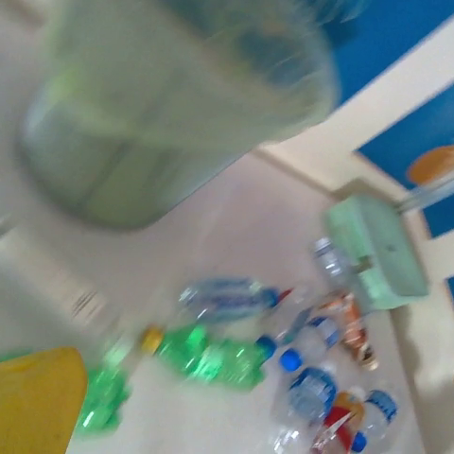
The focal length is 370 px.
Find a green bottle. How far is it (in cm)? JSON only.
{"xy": [228, 361], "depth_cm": 44.7}
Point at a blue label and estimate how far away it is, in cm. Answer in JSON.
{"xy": [377, 397], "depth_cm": 63.7}
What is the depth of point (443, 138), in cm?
85.6
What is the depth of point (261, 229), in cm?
70.7
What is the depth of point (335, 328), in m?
0.620
